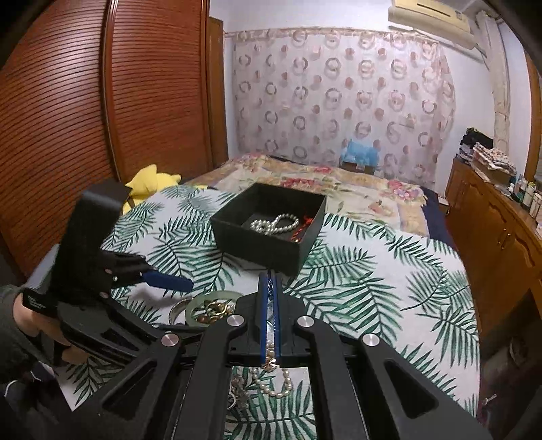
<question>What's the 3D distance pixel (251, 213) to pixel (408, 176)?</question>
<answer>197 centimetres</answer>
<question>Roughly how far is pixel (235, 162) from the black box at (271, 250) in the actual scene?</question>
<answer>133 centimetres</answer>
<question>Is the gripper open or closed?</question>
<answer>The gripper is closed, or very nearly so.</answer>
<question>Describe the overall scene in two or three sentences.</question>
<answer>A black gripper reaches over a table covered with a white cloth printed with green leaves, where jewellery lies loose and in an open black box. Behind the table is a bed with a floral cover, in front of a window with patterned curtains. Tall dark wooden shutter-like panels stand on the left, and a wooden cabinet with bottles and other items on top is on the right.</answer>
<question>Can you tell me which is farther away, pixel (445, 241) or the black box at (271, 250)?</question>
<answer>pixel (445, 241)</answer>
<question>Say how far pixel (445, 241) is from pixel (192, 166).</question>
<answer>155 centimetres</answer>
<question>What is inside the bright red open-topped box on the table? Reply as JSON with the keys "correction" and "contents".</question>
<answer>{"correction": "The open-topped box is black, not red", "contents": "beaded jewellery, including white and red strands"}</answer>
